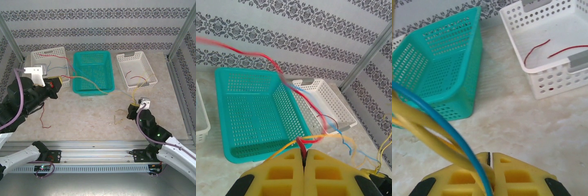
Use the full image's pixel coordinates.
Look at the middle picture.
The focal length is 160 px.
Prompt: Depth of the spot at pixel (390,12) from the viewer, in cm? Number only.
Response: 73.1

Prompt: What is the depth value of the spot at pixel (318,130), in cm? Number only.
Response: 62.7

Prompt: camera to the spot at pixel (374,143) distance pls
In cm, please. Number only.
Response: 85.5

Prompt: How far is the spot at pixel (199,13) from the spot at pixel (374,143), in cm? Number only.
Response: 96.2

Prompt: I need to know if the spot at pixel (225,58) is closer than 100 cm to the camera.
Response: Yes

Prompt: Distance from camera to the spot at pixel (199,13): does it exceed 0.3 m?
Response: Yes

